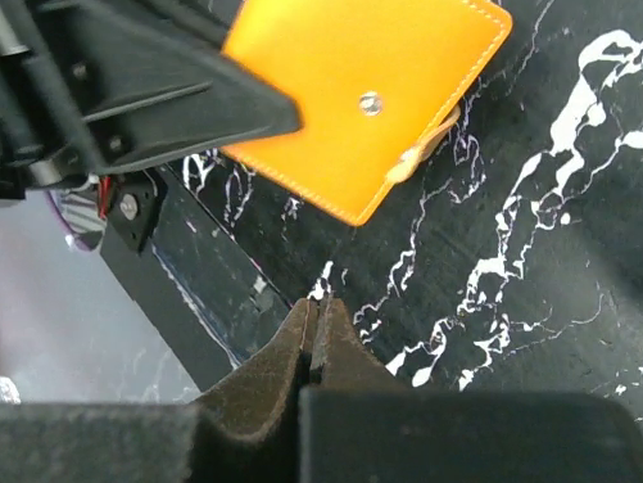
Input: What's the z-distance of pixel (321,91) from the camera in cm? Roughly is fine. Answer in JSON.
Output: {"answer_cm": 20}
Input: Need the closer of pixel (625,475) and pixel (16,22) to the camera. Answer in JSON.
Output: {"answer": "pixel (625,475)"}
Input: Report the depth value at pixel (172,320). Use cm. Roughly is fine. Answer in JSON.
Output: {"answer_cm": 44}
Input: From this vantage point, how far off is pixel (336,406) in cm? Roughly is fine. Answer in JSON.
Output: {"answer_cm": 3}
